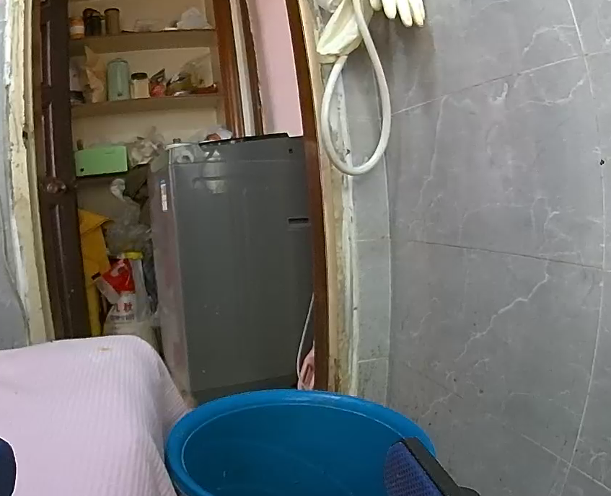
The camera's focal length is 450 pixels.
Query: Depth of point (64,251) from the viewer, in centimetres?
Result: 151.4 cm
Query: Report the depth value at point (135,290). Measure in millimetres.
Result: 1735 mm
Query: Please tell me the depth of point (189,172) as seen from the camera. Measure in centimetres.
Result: 126.8 cm
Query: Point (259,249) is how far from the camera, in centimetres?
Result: 137.1 cm
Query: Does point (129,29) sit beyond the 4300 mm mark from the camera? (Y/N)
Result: N
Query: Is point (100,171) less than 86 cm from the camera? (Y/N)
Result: N
